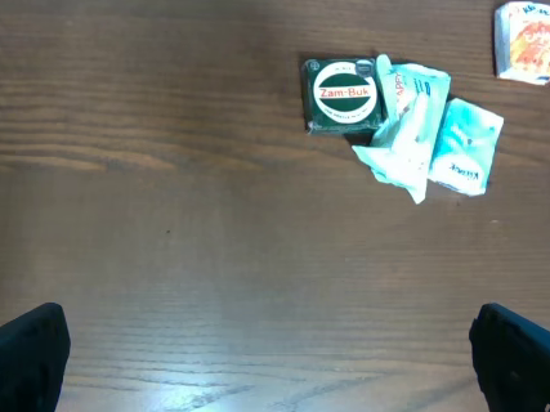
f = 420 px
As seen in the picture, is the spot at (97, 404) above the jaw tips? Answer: No.
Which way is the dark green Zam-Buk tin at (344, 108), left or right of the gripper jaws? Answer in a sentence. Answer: To center on the dark green Zam-Buk tin at (344, 108), the arm must translate right.
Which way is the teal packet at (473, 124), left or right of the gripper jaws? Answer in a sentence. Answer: To center on the teal packet at (473, 124), the arm must translate right.
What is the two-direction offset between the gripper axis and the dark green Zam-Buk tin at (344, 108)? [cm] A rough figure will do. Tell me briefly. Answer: Move the gripper 7 centimeters right and 3 centimeters down.
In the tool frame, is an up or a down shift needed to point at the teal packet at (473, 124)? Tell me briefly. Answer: Shift down.
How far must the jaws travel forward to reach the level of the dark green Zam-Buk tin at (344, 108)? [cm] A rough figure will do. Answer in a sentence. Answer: The approach-axis offset between the TCP and the dark green Zam-Buk tin at (344, 108) is 28 centimeters.
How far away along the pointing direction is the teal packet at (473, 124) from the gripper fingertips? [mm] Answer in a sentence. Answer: Measured along the approach axis, the fingertips are short of the teal packet at (473, 124) by 279 millimeters.
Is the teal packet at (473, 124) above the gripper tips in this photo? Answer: Yes.
